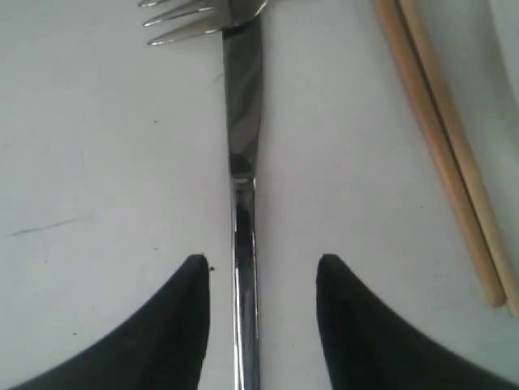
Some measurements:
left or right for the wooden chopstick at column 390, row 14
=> Right
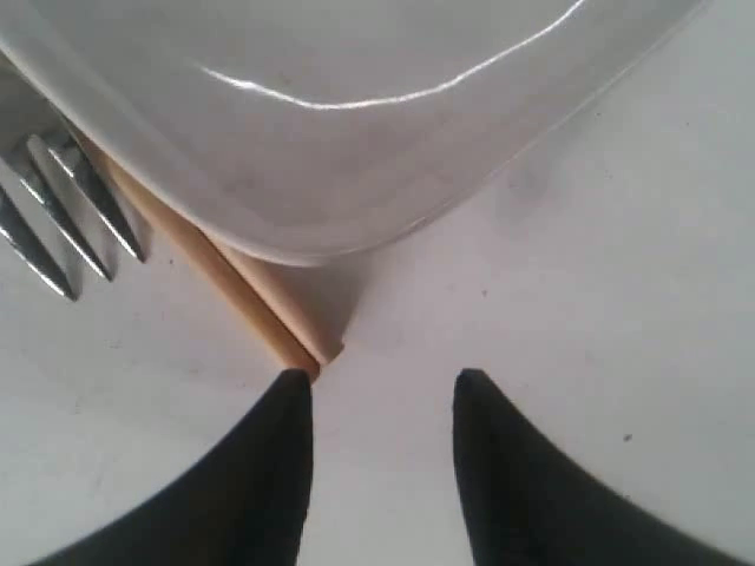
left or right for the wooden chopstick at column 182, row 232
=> Left
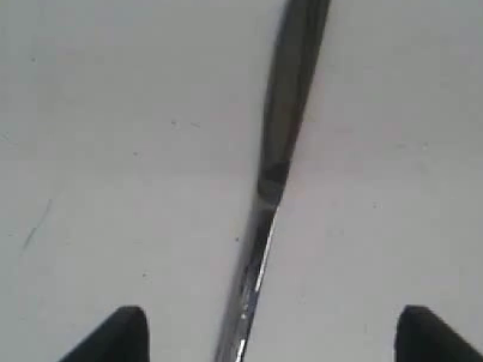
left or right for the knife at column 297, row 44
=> Right
